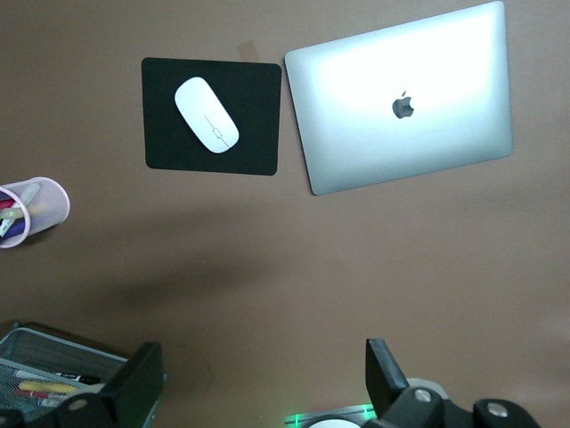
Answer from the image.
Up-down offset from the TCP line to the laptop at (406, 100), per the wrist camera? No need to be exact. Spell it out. up by two hundred two millimetres
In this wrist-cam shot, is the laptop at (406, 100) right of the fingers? yes
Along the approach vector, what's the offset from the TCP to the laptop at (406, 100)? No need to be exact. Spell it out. three hundred fifty-one millimetres
